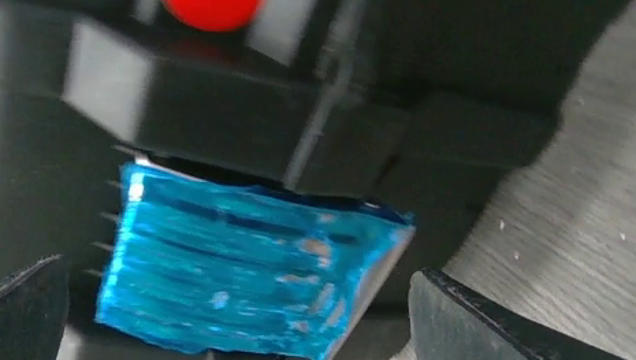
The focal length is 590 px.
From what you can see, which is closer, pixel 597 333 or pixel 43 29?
pixel 43 29

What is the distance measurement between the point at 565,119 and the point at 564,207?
0.031 metres

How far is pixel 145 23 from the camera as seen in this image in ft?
0.454

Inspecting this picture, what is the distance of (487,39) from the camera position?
170 millimetres

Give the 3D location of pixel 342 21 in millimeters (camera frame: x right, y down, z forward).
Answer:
(5, -36, 137)

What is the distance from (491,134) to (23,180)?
0.140 metres

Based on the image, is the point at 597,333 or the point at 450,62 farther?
the point at 597,333

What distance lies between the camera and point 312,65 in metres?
0.141

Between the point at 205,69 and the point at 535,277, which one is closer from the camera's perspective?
the point at 205,69

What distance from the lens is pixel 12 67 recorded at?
5.47 inches

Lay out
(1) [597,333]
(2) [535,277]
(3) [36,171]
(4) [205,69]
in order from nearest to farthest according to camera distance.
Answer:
(4) [205,69] → (3) [36,171] → (1) [597,333] → (2) [535,277]

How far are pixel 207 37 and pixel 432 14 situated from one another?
55 mm

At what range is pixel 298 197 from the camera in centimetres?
16.4

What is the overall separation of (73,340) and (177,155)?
0.271 ft

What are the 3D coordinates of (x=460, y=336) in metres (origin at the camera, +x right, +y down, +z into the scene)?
(0.027, 0.030, 0.117)

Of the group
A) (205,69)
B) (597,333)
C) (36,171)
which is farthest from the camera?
(597,333)

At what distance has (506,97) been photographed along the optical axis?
7.46 inches

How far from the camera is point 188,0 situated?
13.7 centimetres

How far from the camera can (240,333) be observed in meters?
0.186

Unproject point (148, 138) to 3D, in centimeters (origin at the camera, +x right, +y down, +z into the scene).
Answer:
(-4.1, -1.0, 13.8)

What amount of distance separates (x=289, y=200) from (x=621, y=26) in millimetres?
128

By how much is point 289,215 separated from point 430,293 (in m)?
0.046

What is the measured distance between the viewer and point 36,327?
12.0 centimetres
